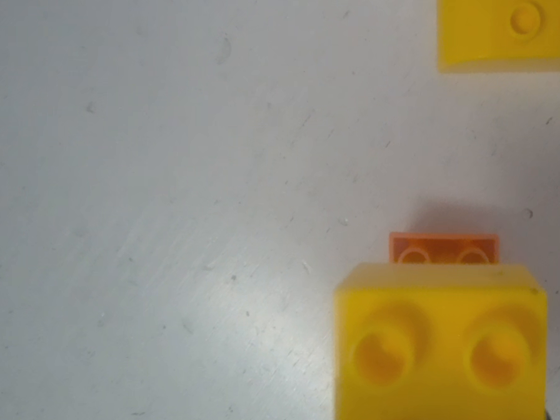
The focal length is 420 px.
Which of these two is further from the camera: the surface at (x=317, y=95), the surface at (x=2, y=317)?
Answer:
the surface at (x=2, y=317)
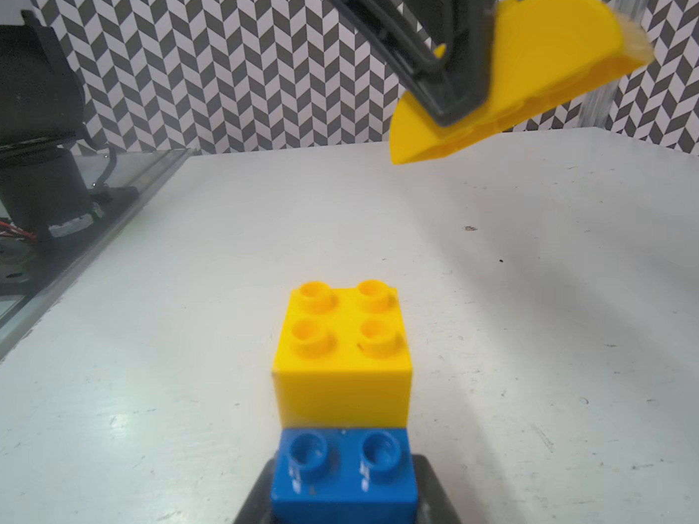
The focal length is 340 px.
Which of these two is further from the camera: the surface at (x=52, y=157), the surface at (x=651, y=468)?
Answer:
the surface at (x=52, y=157)
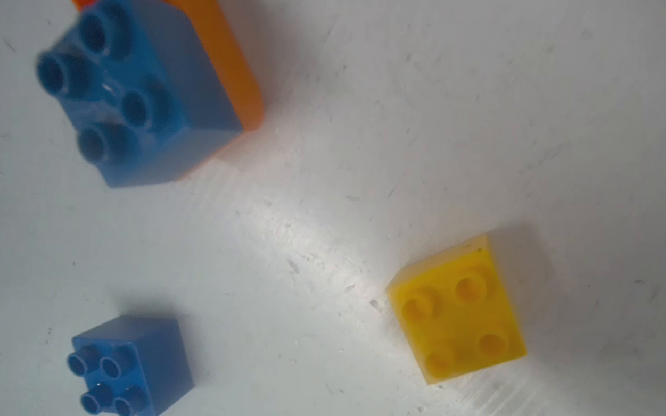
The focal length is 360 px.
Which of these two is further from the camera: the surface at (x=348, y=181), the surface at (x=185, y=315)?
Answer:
the surface at (x=185, y=315)
